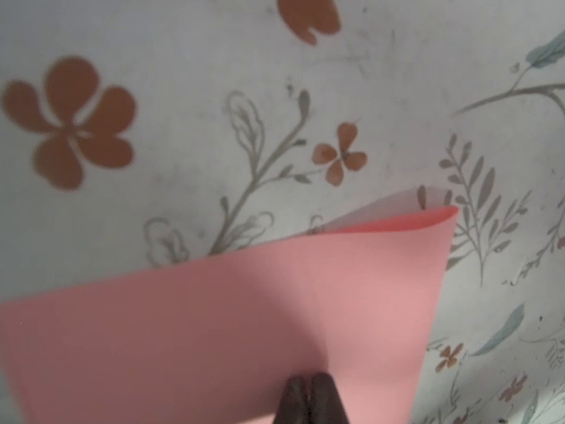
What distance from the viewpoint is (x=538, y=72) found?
8.3cm

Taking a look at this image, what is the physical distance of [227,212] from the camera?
6.8 cm

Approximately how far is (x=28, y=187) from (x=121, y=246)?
0.62 inches

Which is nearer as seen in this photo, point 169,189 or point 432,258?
point 169,189

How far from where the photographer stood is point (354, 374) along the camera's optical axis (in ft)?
0.347

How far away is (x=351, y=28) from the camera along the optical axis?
6.1 centimetres

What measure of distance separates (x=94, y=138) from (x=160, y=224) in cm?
1.7

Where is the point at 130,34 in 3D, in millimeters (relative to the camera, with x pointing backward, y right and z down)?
(-51, -21, -23)

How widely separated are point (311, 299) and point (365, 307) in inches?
0.71

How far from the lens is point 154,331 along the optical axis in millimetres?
73

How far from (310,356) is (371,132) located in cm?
5.6

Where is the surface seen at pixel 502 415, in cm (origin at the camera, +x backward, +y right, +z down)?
(-17.2, 10.9, 9.4)

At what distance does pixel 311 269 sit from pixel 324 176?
2.1cm

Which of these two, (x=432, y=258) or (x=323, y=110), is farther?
(x=432, y=258)

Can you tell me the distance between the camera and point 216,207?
0.067 metres

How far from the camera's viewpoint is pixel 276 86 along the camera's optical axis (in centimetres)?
6.1

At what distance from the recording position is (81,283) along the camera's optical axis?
64mm

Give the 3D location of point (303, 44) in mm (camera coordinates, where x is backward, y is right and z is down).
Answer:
(-60, 4, -27)

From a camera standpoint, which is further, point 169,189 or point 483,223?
point 483,223

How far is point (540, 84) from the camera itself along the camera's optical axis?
0.085m

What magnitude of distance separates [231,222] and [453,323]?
8.9cm
